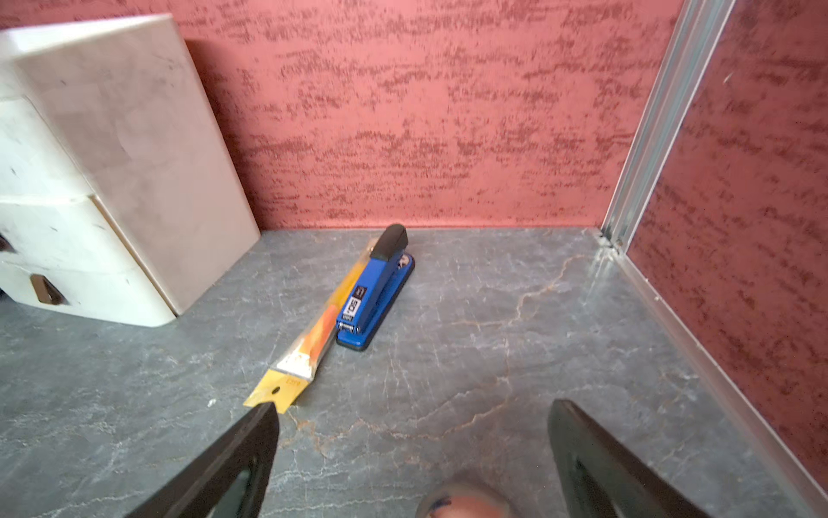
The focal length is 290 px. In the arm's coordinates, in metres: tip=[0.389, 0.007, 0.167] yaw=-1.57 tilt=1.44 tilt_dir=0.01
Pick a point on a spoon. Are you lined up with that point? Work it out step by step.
Spoon: at (466, 500)
Spot straight below the gripper: below the image
Offset right in the image ~ 0.027 m
Offset up in the image ~ 0.021 m
Image right, in the arm's axes = (cos(yaw), sin(yaw)) = (cos(-1.57), sin(-1.57)) = (0.001, -1.000)
Image up, in the arm's axes = (-sin(yaw), cos(yaw)) = (1.000, 0.001)
Move = offset right * image right + offset up * image up = 0.027 * (0.001, -1.000) + 0.021 * (1.000, 0.001) = (0.021, -0.027) m
Goal = tip + move = (0.389, 0.007) + (0.021, -0.027) = (0.410, -0.020) m
Distance to move = sqrt(0.021**2 + (-0.027)**2) = 0.034 m
Lined up (within 0.02 m)? 0.034 >= 0.02, so no
